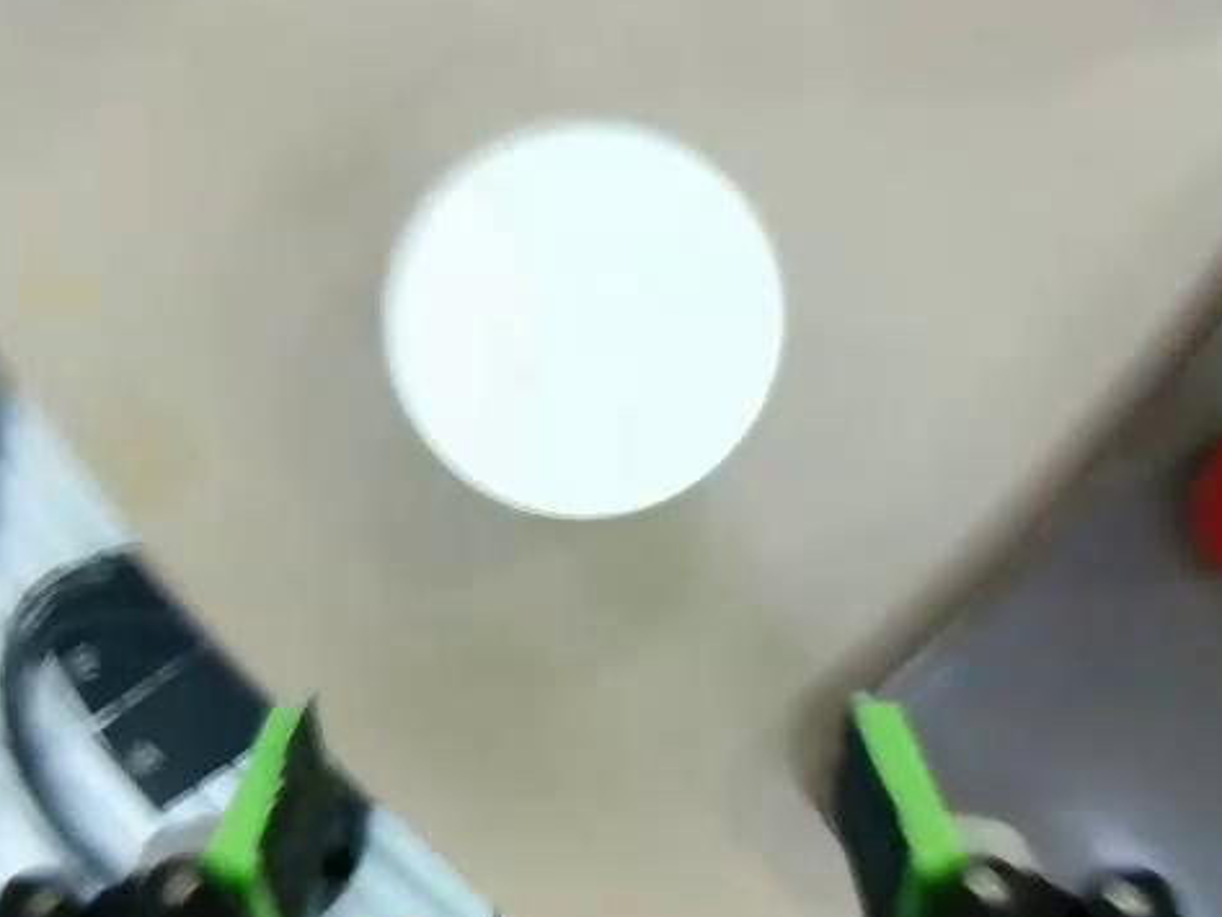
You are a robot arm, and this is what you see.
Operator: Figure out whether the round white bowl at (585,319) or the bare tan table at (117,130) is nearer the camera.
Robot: the round white bowl
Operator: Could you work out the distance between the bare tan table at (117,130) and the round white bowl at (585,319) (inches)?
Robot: about 8.0in
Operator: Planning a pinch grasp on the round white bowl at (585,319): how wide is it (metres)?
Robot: about 0.115m
